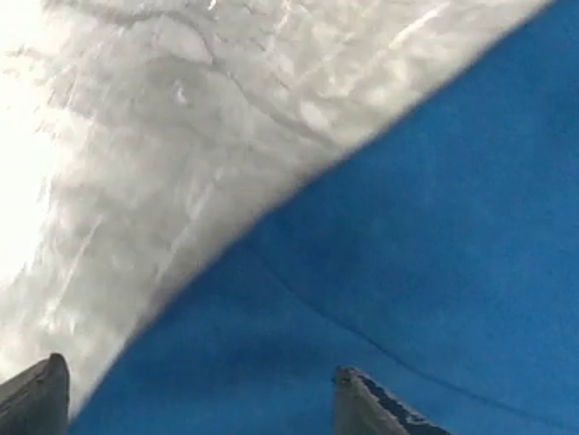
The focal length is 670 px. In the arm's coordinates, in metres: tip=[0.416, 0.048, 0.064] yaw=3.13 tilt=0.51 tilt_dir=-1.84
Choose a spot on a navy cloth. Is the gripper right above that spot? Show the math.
Navy cloth: pixel (537, 257)
Going straight down, the gripper lands at: (180, 293)
Offset right in the picture ≈ 0.109 m
Offset up in the picture ≈ 0.009 m
Picture right, in the arm's axes = (cos(yaw), sin(yaw)) = (cos(3.13), sin(3.13)) = (-1.000, 0.012)
Picture up, in the arm's axes = (-sin(yaw), cos(yaw)) = (-0.012, -1.000)
Move = offset right × picture right + offset up × picture up = 0.109 × (-1.000, 0.012) + 0.009 × (-0.012, -1.000) = (-0.109, -0.008) m
Target = tip + move = (0.416, 0.048) + (-0.109, -0.008) = (0.307, 0.040) m
Length of the move = √((-0.109)² + (-0.008)²) = 0.109 m
Lined up (within 0.02 m)? 0.109 ≥ 0.02, so no
